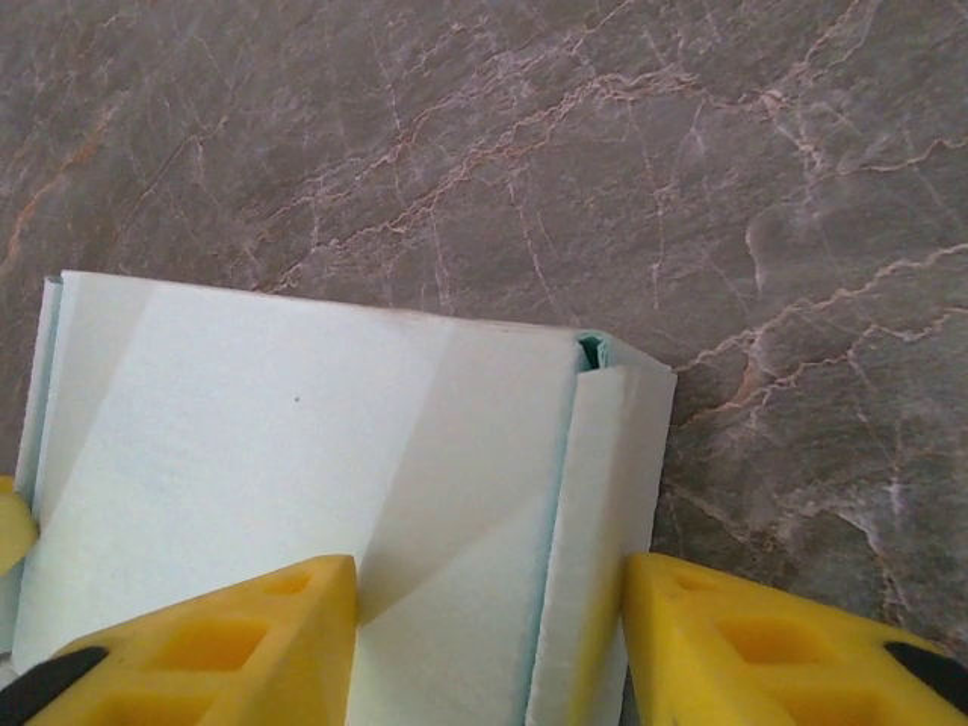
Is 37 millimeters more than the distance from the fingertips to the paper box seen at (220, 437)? no
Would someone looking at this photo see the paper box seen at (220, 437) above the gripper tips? yes
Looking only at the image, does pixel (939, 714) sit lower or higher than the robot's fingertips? lower
